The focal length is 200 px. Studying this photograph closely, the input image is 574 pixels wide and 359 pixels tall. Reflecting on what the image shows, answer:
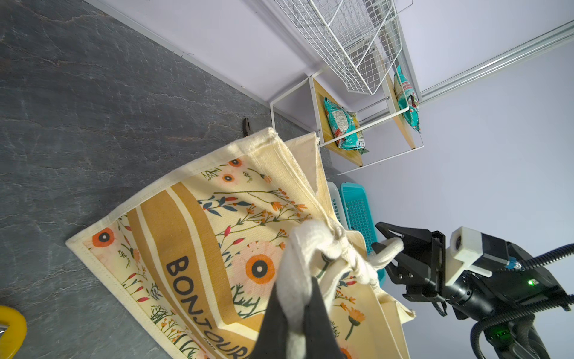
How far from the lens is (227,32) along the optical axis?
0.451 m

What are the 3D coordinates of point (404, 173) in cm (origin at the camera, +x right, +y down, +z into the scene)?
(46.0, -1.2, 81.5)

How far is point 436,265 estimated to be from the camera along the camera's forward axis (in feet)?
0.947

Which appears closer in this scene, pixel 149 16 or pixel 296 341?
pixel 296 341

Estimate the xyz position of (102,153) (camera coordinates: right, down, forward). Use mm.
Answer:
(-275, -32, 294)

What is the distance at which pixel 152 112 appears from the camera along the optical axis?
1.197 feet

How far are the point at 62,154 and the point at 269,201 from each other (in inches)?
12.06

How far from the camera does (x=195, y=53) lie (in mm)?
476

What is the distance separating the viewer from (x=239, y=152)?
0.394 feet

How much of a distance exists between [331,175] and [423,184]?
35.1cm

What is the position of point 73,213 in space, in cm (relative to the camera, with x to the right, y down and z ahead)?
(-27.6, 4.3, 25.5)

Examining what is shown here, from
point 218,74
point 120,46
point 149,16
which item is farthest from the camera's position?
point 218,74

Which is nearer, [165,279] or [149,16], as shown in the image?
[165,279]

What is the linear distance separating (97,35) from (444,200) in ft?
3.294

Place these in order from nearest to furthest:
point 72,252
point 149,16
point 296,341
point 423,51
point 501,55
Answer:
point 296,341
point 72,252
point 149,16
point 423,51
point 501,55

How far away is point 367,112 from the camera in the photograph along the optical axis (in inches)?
33.79

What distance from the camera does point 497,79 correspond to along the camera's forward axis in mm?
678

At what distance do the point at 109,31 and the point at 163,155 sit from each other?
0.214m

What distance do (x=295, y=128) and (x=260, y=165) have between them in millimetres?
660

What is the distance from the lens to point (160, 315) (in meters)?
0.278

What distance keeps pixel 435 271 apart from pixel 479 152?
0.628 m

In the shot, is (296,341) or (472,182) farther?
(472,182)

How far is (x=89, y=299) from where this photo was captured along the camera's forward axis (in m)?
0.247
